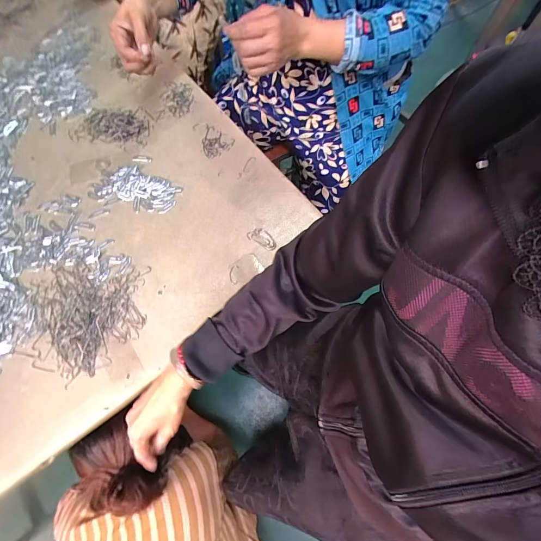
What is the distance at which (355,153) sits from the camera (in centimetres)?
72.7

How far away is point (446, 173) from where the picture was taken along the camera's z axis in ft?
0.549

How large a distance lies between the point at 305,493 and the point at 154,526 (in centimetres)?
35.9

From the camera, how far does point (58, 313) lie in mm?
481

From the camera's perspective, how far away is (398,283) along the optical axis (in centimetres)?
21.2

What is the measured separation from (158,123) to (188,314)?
397mm

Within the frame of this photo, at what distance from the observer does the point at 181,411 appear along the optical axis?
1.312ft

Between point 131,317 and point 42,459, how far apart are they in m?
0.209

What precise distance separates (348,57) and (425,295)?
46.8 cm

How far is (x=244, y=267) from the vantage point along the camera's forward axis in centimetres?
50.4

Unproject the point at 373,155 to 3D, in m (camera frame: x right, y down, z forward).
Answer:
(0.257, -0.286, 0.779)

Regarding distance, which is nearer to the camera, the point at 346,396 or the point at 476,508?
the point at 476,508

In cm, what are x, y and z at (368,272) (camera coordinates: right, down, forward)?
(8.5, 0.2, 27.0)

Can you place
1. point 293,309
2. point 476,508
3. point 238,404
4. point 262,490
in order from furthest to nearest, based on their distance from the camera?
point 238,404 > point 262,490 > point 293,309 > point 476,508

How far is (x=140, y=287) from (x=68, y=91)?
475mm

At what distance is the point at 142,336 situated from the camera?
1.533ft

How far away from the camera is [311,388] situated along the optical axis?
0.456m

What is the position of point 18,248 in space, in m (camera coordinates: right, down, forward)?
(-0.423, -0.037, 0.524)

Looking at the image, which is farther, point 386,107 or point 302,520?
point 386,107

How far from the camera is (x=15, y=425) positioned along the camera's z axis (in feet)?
1.408

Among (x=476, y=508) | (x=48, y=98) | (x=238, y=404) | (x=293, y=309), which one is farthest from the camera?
(x=238, y=404)

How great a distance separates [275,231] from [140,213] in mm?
239
